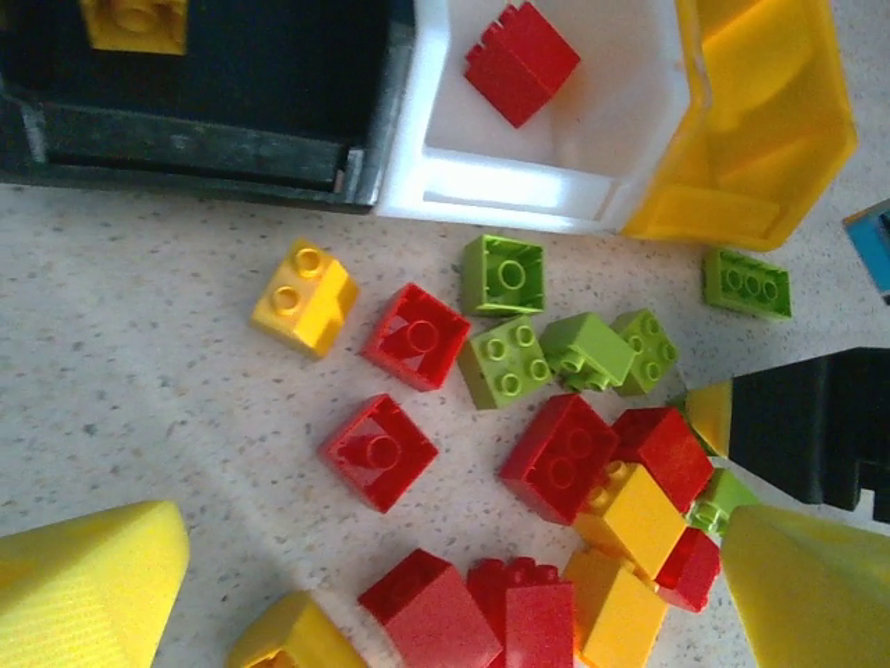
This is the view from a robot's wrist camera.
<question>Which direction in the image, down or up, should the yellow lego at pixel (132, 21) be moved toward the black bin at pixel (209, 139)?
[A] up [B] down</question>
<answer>B</answer>
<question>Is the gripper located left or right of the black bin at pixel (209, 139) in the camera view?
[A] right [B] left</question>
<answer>A</answer>
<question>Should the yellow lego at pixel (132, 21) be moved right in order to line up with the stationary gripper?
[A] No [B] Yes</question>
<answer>B</answer>
